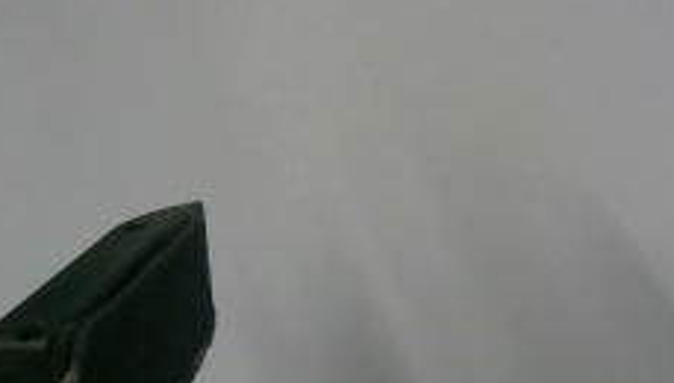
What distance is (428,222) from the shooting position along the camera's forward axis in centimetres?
21.7

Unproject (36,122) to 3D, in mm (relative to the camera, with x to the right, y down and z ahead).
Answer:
(-111, -26, 254)

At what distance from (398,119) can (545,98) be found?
2.30 inches

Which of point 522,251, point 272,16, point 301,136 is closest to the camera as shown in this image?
point 522,251

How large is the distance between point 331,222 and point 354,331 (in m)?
0.040

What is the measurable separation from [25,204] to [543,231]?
7.02 inches

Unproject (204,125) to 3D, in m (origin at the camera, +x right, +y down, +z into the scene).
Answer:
(-0.049, -0.025, 0.247)

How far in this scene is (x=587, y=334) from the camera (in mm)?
191

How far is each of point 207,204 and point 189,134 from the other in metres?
0.032

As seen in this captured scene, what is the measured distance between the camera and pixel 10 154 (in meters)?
0.246

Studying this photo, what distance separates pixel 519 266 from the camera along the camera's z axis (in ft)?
0.673

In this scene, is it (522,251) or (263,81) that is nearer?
(522,251)

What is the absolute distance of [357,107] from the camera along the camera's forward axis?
0.247 m

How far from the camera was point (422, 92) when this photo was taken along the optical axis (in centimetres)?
24.8

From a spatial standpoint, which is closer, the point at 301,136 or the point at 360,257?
the point at 360,257

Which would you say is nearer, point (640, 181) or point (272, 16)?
point (640, 181)

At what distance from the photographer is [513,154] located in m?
0.230

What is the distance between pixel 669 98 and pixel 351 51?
12.8cm

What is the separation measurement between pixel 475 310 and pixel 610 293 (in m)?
0.045

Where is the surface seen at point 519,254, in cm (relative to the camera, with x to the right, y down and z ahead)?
(6.1, 2.1, 20.7)

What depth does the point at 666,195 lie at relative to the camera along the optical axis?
215 millimetres

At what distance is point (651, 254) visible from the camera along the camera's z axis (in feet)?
0.667

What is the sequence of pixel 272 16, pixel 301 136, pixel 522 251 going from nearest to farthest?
pixel 522 251 → pixel 301 136 → pixel 272 16
